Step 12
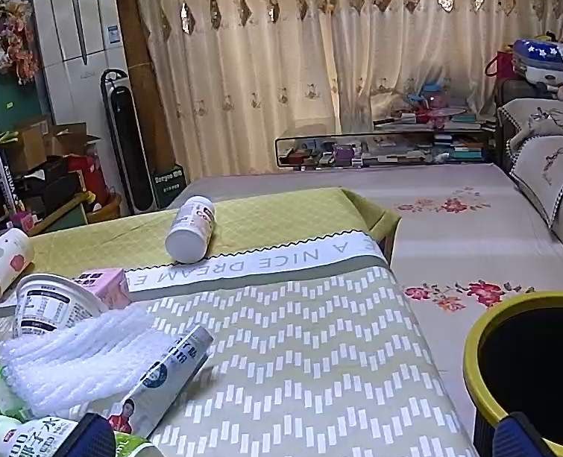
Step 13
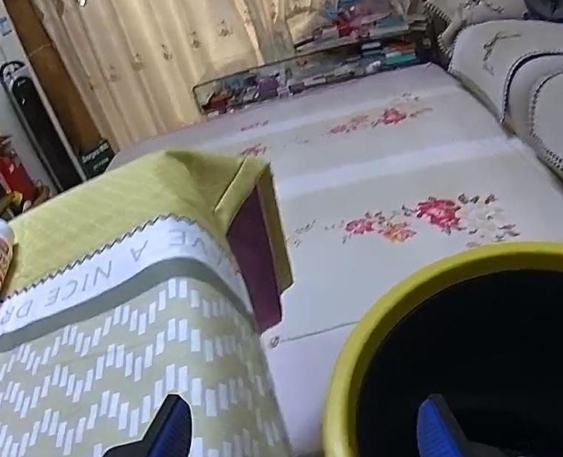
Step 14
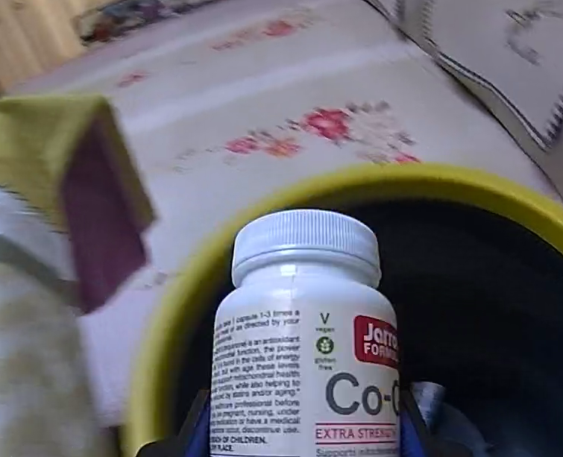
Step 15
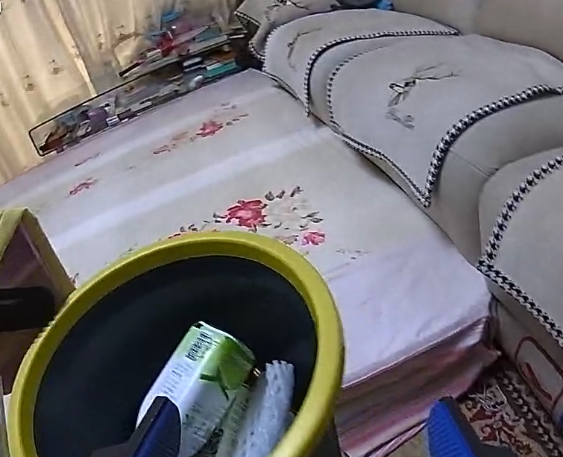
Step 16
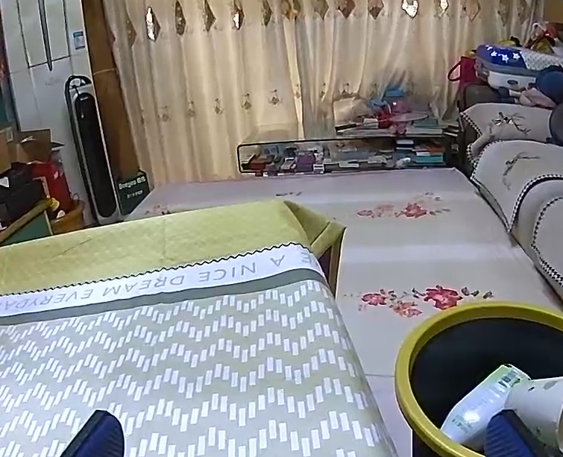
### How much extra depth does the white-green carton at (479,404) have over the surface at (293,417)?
Just about 12 cm.

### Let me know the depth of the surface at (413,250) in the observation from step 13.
Depth: 104 cm.

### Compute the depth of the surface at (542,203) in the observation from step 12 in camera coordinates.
About 159 cm from the camera.

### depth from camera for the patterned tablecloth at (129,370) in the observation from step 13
It's 23 cm away.

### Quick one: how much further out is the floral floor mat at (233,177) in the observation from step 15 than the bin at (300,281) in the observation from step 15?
by 116 cm

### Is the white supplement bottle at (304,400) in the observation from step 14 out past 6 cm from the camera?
yes

